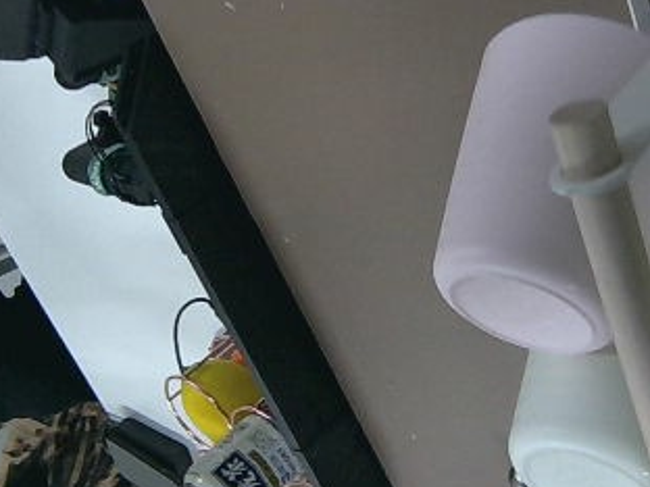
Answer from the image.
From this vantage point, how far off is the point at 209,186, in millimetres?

633

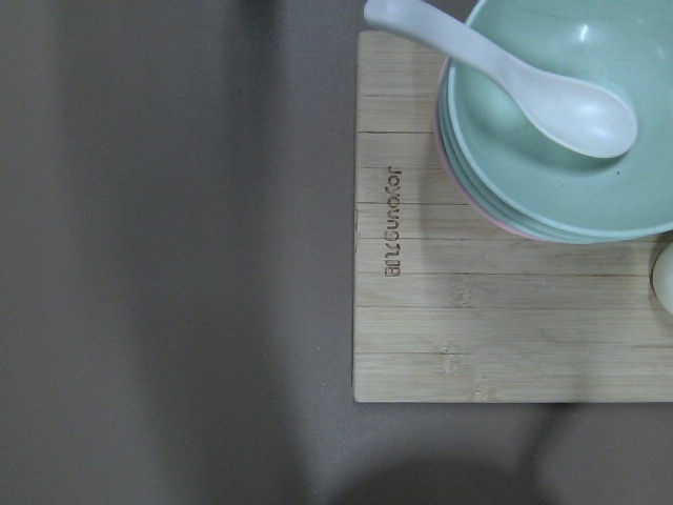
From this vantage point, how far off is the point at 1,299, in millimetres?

328

